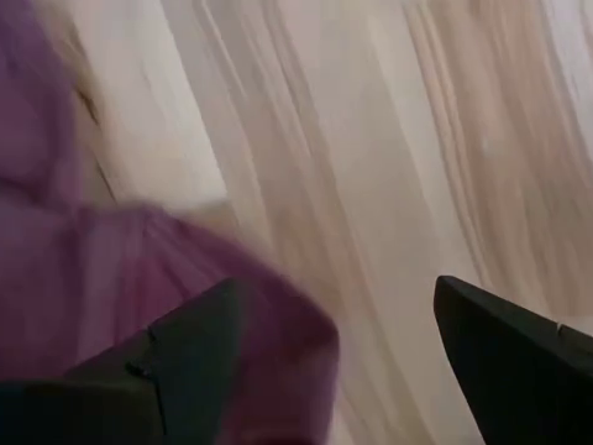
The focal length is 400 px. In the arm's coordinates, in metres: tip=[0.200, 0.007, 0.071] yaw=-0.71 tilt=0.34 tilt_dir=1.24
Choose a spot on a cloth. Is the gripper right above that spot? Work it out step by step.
Cloth: at (75, 271)
Where the gripper would land: (351, 255)
Offset right in the picture ≈ -0.121 m
Offset up in the picture ≈ -0.006 m
Picture right, in the arm's axes = (cos(yaw), sin(yaw)) = (cos(-0.71), sin(-0.71)) = (0.758, -0.652)
Picture up, in the arm's axes = (-sin(yaw), cos(yaw)) = (0.652, 0.758)
Move = offset right × picture right + offset up × picture up = -0.121 × (0.758, -0.652) + (-0.006) × (0.652, 0.758) = (-0.096, 0.074) m
Target = tip + move = (0.200, 0.007) + (-0.096, 0.074) = (0.104, 0.081) m
Length of the move = √((-0.096)² + 0.074²) = 0.121 m
Lined up (within 0.02 m)? 0.121 ≥ 0.02, so no
